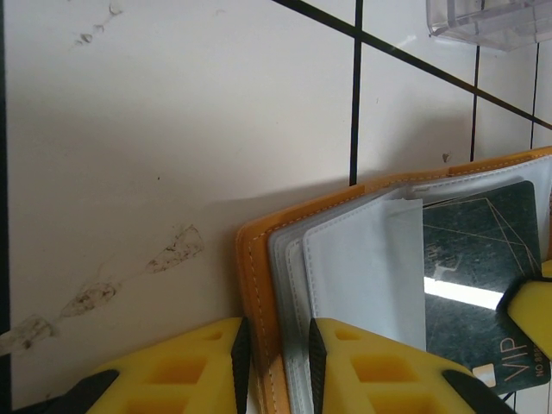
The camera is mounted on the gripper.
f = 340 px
Please tell me the depth of the point at (79, 47) as seen from the camera. (in centimeters)
6.7 cm

Please tell me the depth of the point at (99, 291) as seen from the camera. (in centimeters)
7.2 cm

Please tell me the depth of the point at (285, 140) as seen from the camera. (in centimeters)
10.1 cm

Please tell me the depth of the point at (109, 122) as seen from the camera. (in centimeters)
7.1 cm

Please tell me the depth of the point at (33, 131) as seen from the camera. (in centimeters)
6.3 cm

Please tell me the depth of the point at (294, 303) as seen from the camera. (in centimeters)
9.2 cm

